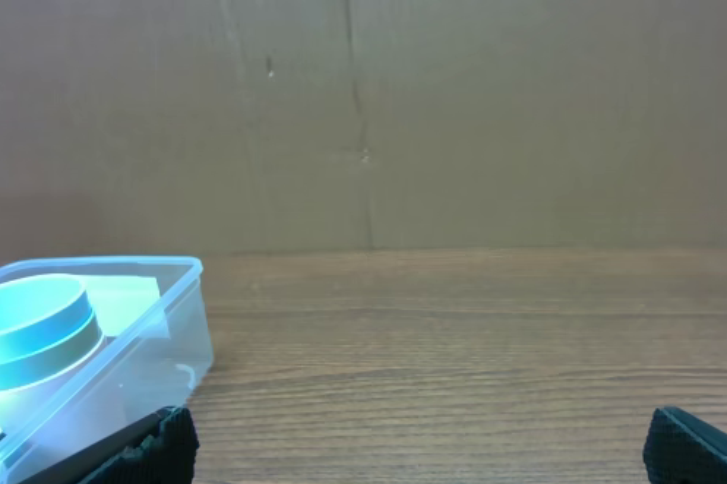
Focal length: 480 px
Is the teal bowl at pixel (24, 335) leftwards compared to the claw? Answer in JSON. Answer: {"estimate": true}
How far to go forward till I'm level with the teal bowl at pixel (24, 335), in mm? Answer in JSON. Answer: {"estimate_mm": 158}
